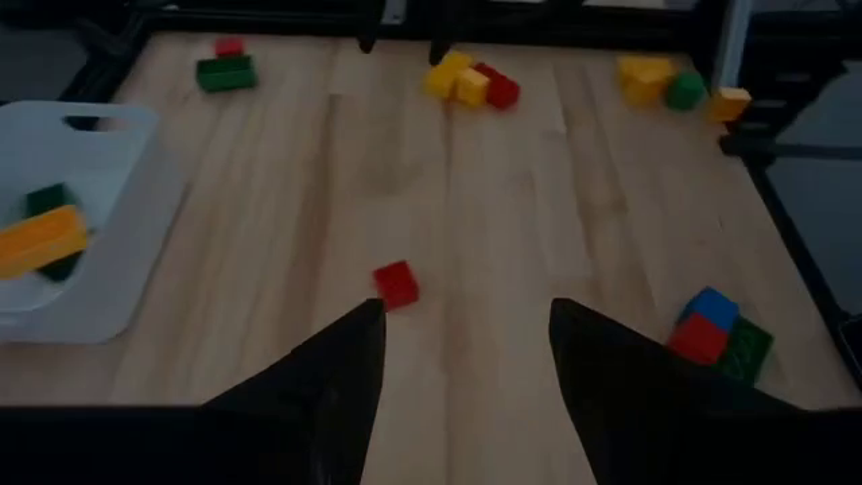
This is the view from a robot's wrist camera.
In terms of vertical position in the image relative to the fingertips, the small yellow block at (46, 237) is further up.
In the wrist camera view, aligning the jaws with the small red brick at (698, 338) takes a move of 8 inches to the right and 5 inches down.
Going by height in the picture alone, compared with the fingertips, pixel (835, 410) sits lower.
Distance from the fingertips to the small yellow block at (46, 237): 15 inches.
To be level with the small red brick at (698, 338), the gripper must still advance 8 inches.
